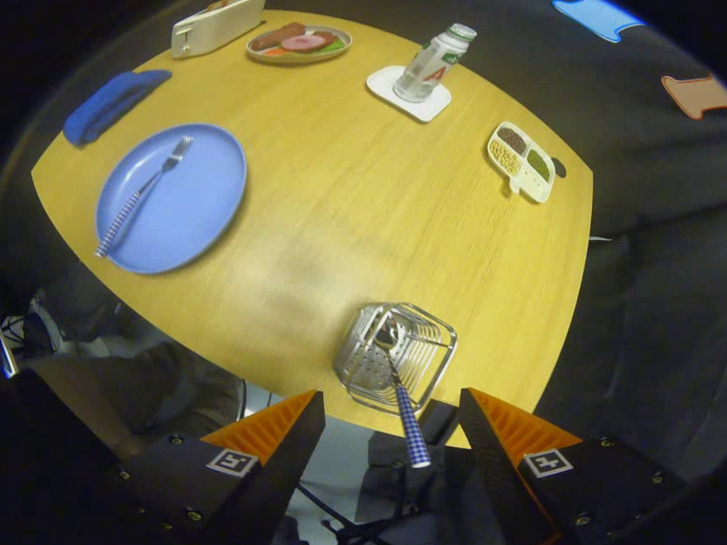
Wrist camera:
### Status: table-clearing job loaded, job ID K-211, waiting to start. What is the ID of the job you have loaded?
Job ID K-211

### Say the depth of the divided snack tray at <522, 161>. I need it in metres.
about 0.41 m

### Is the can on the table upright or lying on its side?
The can is standing upright.

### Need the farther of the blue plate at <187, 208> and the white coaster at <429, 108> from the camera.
the white coaster

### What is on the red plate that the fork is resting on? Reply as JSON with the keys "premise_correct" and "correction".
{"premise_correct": false, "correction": "The plate the fork rests on is blue, not red, and the fork is the only thing on it."}

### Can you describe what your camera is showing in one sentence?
A light wooden table holds a blue plate with a fork, a metal wire basket with a checkered-handled utensil, a can on a white coaster, a divided dish and a plate of food, with two black-and-orange gripper fingers at the bottom.

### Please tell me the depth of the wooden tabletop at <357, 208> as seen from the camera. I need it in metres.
about 0.33 m

